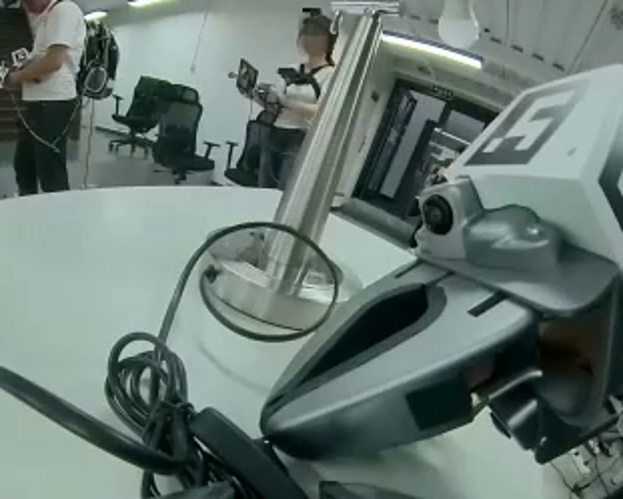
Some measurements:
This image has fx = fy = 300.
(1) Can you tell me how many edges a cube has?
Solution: A cube has twelve edges.
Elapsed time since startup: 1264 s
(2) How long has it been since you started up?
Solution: 1264 seconds
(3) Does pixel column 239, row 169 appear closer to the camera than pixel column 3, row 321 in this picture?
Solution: no
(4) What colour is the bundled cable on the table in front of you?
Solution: Black
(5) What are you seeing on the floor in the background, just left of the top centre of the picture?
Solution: Those are black office chairs.
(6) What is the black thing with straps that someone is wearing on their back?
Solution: A backpack
